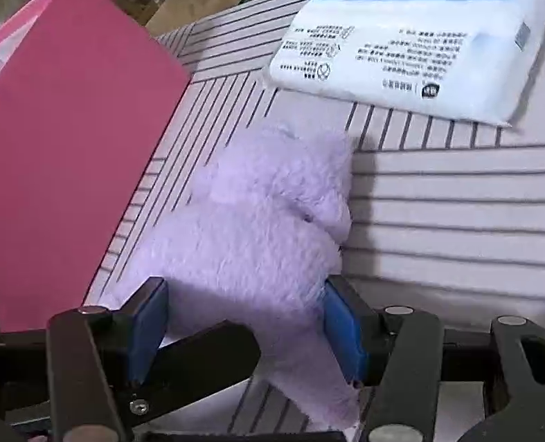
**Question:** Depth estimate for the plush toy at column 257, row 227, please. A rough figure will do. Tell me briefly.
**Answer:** Close to 0.15 meters.

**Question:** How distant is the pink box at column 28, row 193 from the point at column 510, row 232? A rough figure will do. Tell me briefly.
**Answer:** 0.24 meters

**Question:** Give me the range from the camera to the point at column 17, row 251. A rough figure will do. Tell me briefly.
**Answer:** Looks like 0.26 meters.

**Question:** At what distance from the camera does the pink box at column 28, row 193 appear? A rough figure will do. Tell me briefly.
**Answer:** That's 0.26 meters.

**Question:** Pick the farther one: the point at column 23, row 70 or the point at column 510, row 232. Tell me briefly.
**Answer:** The point at column 23, row 70, it's more distant.

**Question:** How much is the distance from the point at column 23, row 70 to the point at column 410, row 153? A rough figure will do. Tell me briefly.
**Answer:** 0.21 meters

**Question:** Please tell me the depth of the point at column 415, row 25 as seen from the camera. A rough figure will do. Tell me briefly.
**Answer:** Looks like 0.19 meters.

